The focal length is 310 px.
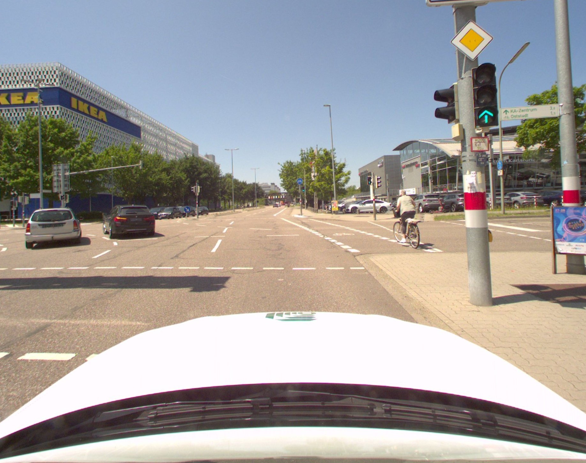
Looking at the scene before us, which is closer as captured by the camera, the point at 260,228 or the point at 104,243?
the point at 104,243

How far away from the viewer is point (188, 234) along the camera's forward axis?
1480cm

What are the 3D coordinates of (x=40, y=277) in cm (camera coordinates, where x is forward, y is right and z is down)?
(645, -522, 93)

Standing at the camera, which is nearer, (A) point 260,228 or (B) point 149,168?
(A) point 260,228

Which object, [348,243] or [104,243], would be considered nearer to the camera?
[348,243]

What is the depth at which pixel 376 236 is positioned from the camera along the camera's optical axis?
1207cm

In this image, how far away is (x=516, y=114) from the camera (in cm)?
597

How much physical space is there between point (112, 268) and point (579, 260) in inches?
407

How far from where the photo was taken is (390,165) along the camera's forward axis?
72357mm

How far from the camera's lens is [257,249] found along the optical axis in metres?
9.78

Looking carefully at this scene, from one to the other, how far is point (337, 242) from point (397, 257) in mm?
3118

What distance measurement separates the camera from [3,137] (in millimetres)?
39751

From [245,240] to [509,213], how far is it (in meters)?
16.8

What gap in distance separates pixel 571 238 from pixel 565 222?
6239 mm

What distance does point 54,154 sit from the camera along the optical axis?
40981 millimetres

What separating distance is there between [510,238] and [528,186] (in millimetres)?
39804

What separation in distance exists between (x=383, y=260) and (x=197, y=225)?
1635cm

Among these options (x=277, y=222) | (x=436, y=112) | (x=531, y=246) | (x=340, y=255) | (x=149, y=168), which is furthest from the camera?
(x=149, y=168)

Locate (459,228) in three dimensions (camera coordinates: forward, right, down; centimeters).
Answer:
(1405, 742, -17)

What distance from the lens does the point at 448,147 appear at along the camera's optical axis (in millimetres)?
42134

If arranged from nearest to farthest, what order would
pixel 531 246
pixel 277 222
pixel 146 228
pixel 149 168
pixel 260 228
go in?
1. pixel 531 246
2. pixel 146 228
3. pixel 260 228
4. pixel 277 222
5. pixel 149 168

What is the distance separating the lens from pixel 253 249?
9.56 meters

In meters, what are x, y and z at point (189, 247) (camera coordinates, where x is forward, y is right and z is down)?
(10.28, -3.43, 0.50)
